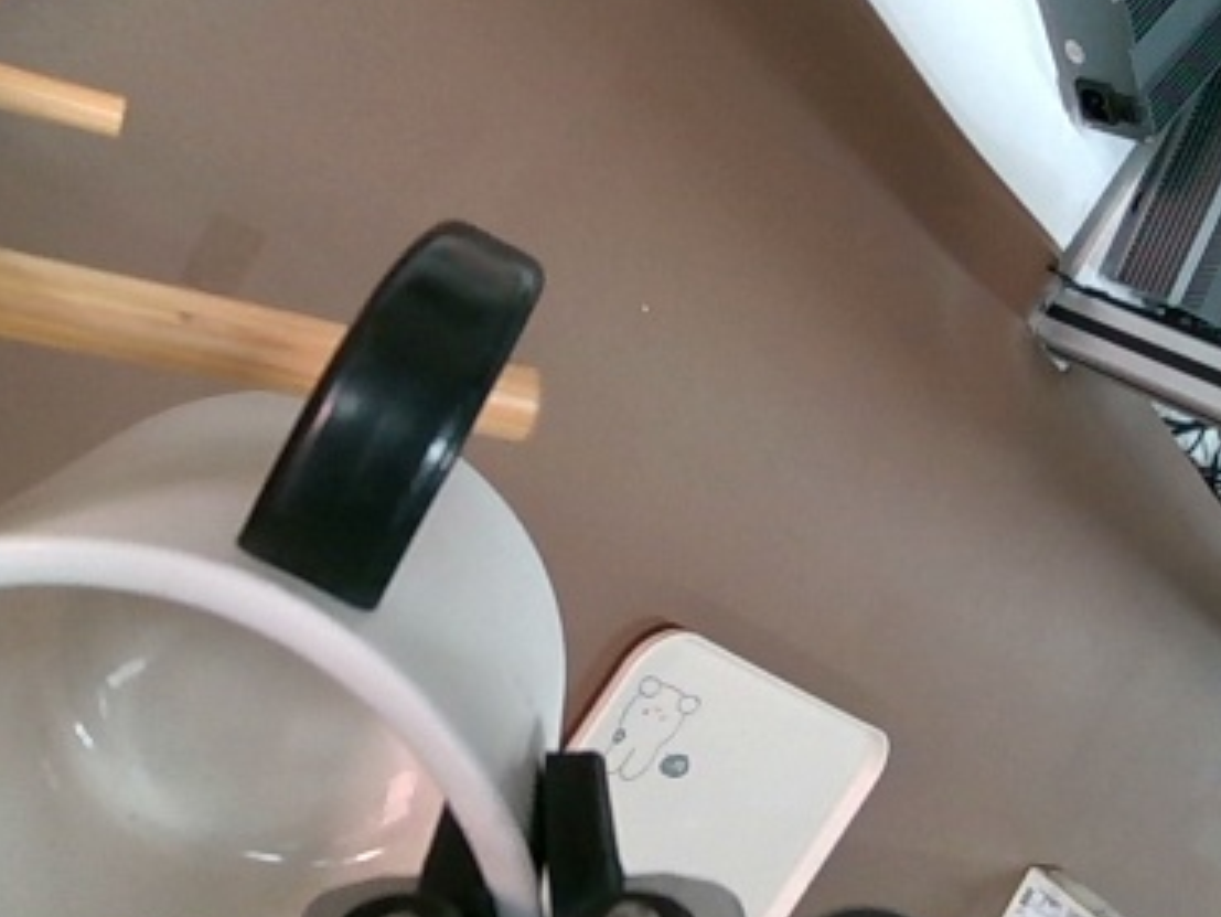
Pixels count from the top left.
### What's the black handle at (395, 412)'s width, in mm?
17 mm.

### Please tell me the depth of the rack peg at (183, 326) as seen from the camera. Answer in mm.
197 mm.

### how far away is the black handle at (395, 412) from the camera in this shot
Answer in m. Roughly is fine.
0.14 m.

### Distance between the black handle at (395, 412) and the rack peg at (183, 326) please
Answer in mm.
73 mm.

